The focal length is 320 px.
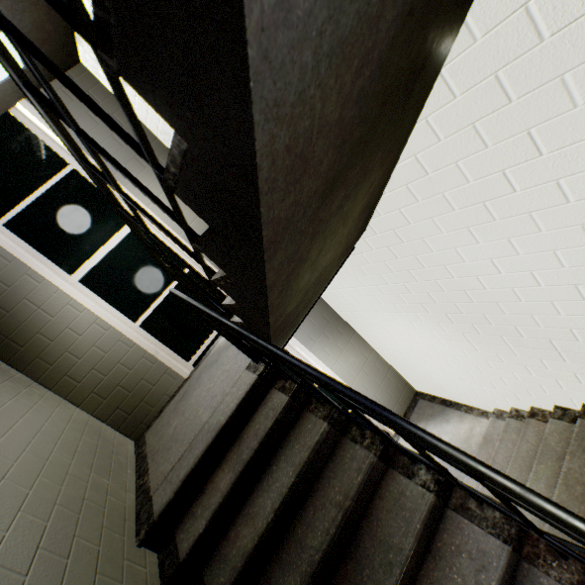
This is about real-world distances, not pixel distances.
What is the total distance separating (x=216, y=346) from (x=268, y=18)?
389cm

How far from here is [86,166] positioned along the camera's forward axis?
4.70 ft

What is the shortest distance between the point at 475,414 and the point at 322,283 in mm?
3881

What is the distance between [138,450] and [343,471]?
254cm

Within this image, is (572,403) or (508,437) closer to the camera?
(572,403)

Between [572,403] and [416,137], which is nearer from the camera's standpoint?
[416,137]

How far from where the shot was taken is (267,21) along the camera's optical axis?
386mm

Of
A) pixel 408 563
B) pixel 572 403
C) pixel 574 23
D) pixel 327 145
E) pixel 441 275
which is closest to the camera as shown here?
pixel 327 145

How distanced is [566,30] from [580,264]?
53.7 inches

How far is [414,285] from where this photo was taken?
3.26 m

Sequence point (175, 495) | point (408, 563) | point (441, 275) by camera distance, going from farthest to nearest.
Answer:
point (441, 275), point (175, 495), point (408, 563)

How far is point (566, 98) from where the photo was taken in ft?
4.68

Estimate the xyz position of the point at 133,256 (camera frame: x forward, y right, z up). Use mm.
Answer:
(3987, -2019, 452)

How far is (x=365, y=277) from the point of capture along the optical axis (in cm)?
371

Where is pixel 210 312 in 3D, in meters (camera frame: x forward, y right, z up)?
(2.06, -0.54, -0.13)

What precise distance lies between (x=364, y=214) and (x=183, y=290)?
2.85 meters

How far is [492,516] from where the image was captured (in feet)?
5.25

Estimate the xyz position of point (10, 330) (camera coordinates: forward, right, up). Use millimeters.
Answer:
(3275, -2938, -390)

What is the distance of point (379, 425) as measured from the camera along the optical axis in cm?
561

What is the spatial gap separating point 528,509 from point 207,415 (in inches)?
89.3

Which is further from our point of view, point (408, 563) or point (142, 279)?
point (142, 279)

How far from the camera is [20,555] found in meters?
1.49

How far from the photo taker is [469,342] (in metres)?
3.50
